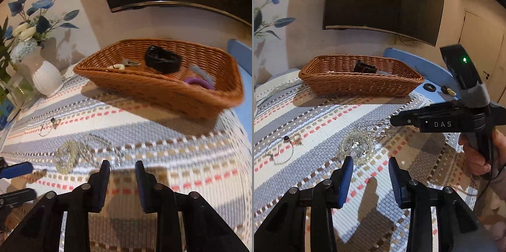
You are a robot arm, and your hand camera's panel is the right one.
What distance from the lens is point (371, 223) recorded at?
4.13 inches

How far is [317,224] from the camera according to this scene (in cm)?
3.8

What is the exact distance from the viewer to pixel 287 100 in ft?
0.74

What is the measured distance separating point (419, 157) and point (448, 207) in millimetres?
135

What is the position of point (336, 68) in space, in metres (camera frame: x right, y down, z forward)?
(-0.135, -0.182, 0.329)

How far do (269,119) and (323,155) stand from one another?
16.8 cm

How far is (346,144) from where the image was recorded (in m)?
0.18

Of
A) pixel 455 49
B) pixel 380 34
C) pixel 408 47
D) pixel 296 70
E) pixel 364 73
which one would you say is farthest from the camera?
pixel 408 47

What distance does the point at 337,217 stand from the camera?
102mm

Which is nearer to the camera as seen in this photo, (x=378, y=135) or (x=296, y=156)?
(x=296, y=156)

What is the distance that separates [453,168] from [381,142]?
14.3 centimetres

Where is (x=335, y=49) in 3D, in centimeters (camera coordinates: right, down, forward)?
(-16.7, -30.2, 37.4)

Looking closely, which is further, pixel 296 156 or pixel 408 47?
pixel 408 47

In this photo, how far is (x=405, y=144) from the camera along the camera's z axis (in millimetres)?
197

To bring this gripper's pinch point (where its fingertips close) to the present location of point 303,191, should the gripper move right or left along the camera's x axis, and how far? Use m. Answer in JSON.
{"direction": "left", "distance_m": 0.045}

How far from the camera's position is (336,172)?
0.297 ft

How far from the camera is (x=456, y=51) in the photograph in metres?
0.09

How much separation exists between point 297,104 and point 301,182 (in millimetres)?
182

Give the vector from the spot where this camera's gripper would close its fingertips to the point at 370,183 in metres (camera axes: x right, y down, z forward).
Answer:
(-0.002, 0.037, 0.012)

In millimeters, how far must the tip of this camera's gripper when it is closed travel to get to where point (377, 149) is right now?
53

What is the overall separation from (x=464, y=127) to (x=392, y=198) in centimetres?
11.9

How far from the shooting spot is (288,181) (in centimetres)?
11.3

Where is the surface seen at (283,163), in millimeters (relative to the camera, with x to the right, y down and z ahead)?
(-142, 56, 127)

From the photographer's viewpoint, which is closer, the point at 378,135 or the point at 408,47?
the point at 378,135

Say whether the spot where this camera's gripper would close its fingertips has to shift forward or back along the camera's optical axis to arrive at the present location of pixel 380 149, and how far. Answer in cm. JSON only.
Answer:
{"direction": "forward", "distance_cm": 5.3}

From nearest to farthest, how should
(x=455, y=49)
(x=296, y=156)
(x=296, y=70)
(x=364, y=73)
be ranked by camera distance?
(x=455, y=49), (x=296, y=156), (x=364, y=73), (x=296, y=70)

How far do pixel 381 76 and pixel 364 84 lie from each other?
40 mm
